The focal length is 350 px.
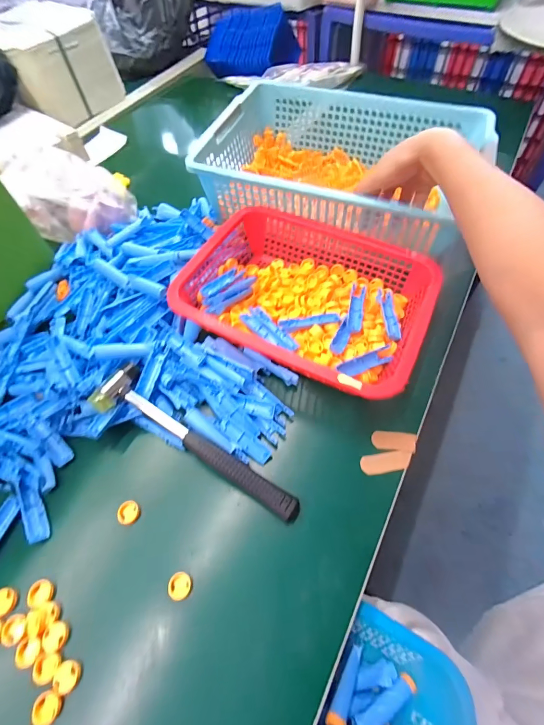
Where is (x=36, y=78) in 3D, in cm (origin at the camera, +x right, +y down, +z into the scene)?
(-48.4, -58.6, 71.7)

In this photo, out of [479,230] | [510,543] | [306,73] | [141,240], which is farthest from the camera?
[510,543]

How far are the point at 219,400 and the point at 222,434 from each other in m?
0.039

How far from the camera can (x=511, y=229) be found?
0.916 ft

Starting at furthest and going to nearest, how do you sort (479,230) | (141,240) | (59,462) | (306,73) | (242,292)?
(306,73) > (141,240) > (242,292) > (59,462) > (479,230)

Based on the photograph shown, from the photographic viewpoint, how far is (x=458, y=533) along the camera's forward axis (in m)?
0.962

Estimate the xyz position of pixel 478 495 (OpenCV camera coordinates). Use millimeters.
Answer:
(560, 360, 945)

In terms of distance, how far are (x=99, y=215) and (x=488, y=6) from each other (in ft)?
2.871

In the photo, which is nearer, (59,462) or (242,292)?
(59,462)

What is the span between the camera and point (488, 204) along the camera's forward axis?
293 mm

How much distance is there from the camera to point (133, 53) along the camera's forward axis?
2.947ft

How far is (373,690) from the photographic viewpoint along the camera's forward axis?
0.369 m

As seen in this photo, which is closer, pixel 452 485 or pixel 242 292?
pixel 242 292

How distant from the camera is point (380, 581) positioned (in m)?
0.983

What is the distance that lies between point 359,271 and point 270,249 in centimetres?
13.6

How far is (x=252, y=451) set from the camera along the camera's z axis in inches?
14.72

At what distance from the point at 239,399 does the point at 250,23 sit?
991 millimetres

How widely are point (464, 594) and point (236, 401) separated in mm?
961

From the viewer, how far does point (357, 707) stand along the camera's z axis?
1.146 feet

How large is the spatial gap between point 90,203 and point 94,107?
46.2 centimetres

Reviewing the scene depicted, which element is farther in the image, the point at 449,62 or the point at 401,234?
the point at 449,62

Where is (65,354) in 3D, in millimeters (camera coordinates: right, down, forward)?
(-224, -9, 378)

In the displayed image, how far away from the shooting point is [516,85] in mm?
1018
